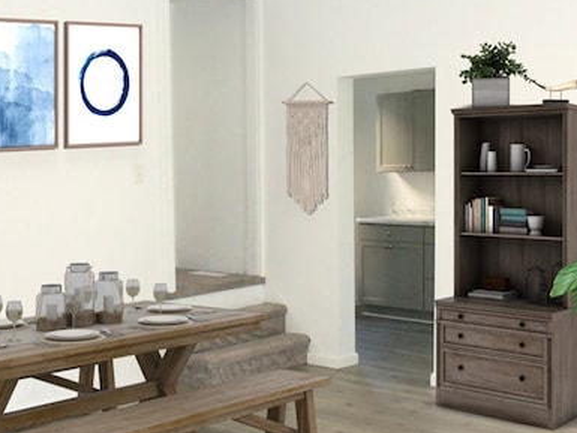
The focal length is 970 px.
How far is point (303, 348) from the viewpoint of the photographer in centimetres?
691

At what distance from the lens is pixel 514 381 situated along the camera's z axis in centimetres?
526

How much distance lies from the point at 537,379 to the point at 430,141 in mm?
3667

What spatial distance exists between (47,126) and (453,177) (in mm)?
2441

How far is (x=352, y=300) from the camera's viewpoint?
698cm

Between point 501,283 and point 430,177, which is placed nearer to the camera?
point 501,283

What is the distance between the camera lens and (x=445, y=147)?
20.0 feet

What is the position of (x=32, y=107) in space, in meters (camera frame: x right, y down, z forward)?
(-1.49, -0.63, 5.74)

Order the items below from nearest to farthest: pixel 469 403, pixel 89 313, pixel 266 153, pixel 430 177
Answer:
pixel 89 313, pixel 469 403, pixel 266 153, pixel 430 177

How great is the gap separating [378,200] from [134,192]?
3.42m

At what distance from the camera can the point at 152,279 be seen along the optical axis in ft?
21.2

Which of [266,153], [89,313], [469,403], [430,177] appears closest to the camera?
[89,313]

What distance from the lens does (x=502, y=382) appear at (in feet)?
17.4

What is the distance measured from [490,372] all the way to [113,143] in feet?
8.93

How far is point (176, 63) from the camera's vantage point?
7943 millimetres

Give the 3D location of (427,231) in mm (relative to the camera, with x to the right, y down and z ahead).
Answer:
(1203, 130, 8376)

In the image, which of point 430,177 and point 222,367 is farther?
point 430,177

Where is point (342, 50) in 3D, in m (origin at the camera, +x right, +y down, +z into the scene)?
(0.37, -1.13, 6.69)

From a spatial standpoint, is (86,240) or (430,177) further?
(430,177)

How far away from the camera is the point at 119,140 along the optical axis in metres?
6.22

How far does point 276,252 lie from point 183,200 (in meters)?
1.11

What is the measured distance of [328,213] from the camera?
684 centimetres

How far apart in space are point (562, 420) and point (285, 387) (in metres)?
1.71
